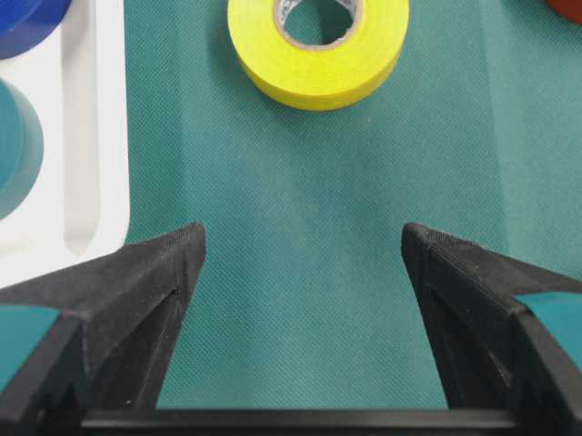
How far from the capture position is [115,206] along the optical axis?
0.204 m

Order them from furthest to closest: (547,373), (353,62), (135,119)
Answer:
(135,119)
(353,62)
(547,373)

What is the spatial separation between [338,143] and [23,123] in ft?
0.425

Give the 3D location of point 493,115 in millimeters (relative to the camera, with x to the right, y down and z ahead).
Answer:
(89, -42, 243)

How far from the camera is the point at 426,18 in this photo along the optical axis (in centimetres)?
25.2

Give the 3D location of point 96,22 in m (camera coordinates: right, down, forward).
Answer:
(-0.069, -0.072, 0.214)

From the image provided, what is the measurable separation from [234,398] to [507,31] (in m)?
0.193

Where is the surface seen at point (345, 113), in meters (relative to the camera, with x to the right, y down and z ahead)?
(0.027, -0.043, 0.247)

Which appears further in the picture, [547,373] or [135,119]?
[135,119]

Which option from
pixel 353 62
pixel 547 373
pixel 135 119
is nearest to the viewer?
pixel 547 373

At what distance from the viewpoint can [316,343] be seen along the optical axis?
23.2 centimetres

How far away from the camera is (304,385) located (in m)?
0.229

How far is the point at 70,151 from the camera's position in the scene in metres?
0.249

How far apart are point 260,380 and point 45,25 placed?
0.177 meters

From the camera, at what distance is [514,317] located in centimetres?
9.4

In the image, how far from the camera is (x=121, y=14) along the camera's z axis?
0.215 m

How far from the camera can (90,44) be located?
256mm

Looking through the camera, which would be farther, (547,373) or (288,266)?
(288,266)

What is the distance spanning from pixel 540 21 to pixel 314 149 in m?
0.113

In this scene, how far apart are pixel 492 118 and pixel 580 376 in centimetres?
17.8

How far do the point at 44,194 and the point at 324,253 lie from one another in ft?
0.400

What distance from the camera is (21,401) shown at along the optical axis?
74mm
